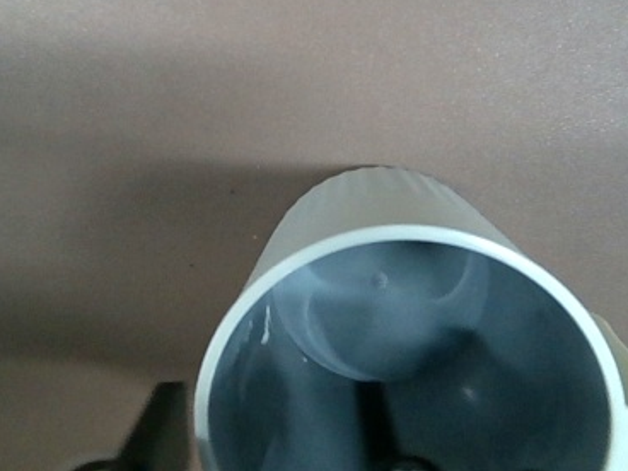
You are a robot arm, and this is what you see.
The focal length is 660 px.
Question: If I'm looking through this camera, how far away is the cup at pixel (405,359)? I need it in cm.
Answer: 21.8 centimetres

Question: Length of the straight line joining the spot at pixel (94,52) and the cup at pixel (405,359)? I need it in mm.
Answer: 140 millimetres

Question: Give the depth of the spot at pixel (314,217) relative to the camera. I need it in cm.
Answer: 15.6 centimetres

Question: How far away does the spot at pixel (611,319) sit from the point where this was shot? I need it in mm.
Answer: 219 millimetres

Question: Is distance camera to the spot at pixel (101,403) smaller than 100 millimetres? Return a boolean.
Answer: false

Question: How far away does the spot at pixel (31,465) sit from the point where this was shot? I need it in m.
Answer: 0.245 metres

